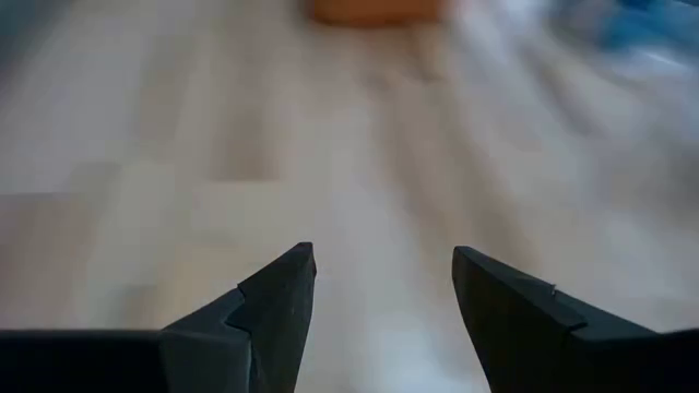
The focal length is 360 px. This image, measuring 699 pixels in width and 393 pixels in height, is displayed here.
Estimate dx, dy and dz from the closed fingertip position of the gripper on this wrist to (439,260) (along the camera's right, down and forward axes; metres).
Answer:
(0.043, 0.020, 0.124)

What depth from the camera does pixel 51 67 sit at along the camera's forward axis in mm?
304

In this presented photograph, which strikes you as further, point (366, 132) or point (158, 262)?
point (366, 132)

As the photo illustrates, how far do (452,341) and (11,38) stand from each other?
445 millimetres

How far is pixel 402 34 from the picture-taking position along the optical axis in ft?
1.294

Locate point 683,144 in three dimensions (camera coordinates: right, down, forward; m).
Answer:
(0.301, -0.052, 0.328)

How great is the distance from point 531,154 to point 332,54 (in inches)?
8.33

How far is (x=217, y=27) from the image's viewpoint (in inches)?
14.44

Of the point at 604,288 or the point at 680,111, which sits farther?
the point at 680,111

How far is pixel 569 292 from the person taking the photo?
9.00 inches

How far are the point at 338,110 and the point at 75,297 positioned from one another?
22.3 centimetres

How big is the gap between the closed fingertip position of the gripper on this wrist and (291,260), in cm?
3.2

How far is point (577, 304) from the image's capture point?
0.070 metres

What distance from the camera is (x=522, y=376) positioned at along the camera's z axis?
7.2cm

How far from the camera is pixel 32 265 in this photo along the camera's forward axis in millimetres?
204

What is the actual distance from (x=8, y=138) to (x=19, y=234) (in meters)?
0.090

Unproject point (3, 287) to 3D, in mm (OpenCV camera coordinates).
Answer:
(-195, 48, 196)

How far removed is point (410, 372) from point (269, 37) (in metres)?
0.335

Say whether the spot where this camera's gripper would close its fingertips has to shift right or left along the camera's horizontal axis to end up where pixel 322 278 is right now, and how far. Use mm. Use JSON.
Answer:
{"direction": "left", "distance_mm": 31}

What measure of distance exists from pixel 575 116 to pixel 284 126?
0.891 ft

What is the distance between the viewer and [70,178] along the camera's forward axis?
242 mm

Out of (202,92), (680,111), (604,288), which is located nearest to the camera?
(604,288)

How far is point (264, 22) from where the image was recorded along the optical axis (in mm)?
382

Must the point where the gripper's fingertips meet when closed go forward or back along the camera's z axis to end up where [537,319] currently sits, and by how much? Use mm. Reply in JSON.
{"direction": "back", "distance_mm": 43}

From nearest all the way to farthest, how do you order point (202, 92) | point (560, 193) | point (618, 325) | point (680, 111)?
point (618, 325) < point (560, 193) < point (202, 92) < point (680, 111)

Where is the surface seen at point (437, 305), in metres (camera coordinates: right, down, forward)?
(0.048, 0.063, 0.215)

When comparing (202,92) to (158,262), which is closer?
(158,262)
